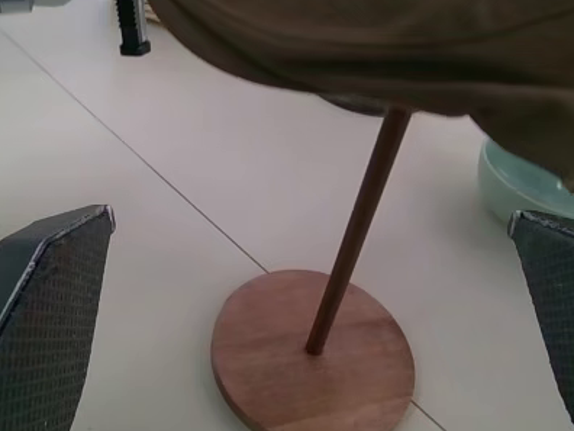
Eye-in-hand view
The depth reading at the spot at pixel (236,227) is 0.484 meters.
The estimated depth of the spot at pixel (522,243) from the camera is 0.104 meters.
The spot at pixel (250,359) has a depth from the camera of 0.388 meters.
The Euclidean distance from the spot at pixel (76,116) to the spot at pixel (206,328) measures 0.275 meters.
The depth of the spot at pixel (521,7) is 0.170 meters.
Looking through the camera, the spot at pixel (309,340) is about 0.397 meters away.
